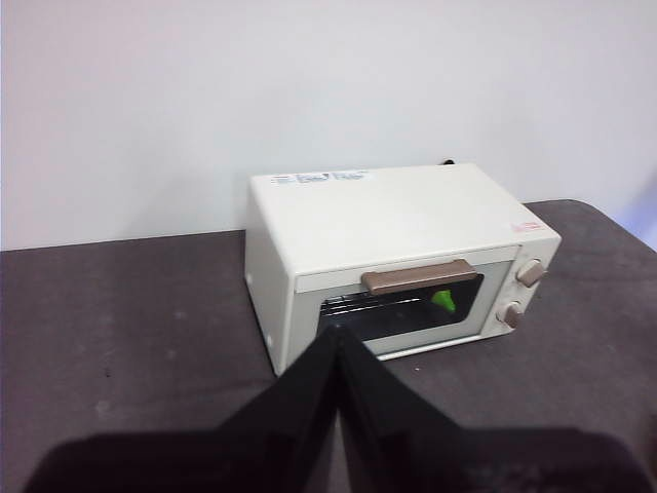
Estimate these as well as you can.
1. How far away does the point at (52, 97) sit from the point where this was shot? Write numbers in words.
Sixty-four centimetres
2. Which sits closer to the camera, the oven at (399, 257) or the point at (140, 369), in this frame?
The oven at (399, 257)
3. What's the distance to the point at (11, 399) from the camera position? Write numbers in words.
Fifty-four centimetres
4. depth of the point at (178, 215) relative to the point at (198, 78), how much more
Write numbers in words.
Thirteen centimetres
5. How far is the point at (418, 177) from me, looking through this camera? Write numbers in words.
Sixty-seven centimetres
